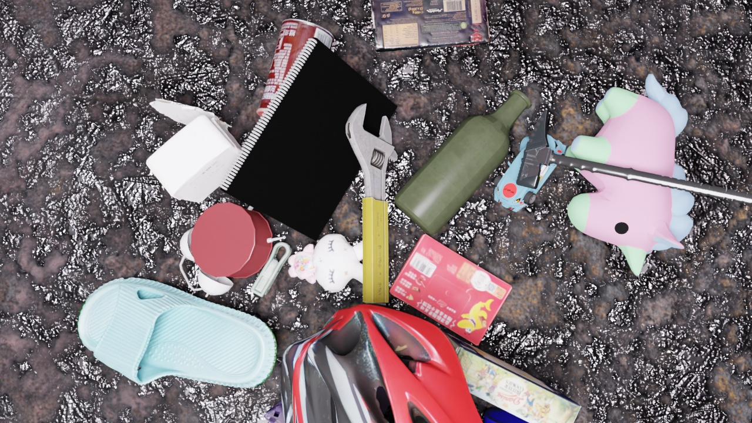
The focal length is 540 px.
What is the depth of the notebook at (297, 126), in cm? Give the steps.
Opposite edges: (351, 67), (261, 213)
Real size ~ 21.2 cm
Apparent size = sqrt((351 - 261)**2 + (213 - 67)**2) = 172 px
Depth = focal length * real size / apparent size = 540 * 21.2 / 172 = 66.6 cm
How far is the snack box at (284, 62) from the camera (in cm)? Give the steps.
Opposite edges: (289, 18), (261, 116)
Real size ~ 12.9 cm
Apparent size = sqrt((289 - 261)**2 + (116 - 18)**2) = 102 px
Depth = focal length * real size / apparent size = 540 * 12.9 / 102 = 68.3 cm
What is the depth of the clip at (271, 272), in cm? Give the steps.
Opposite edges: (286, 243), (255, 295)
Real size ~ 7.8 cm
Apparent size = sqrt((286 - 255)**2 + (295 - 243)**2) = 61 px
Depth = focal length * real size / apparent size = 540 * 7.8 / 61 = 69.0 cm
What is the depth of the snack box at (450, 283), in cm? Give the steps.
Opposite edges: (405, 261), (496, 315)
Real size ~ 13.6 cm
Apparent size = sqrt((496 - 405)**2 + (315 - 261)**2) = 106 px
Depth = focal length * real size / apparent size = 540 * 13.6 / 106 = 69.3 cm
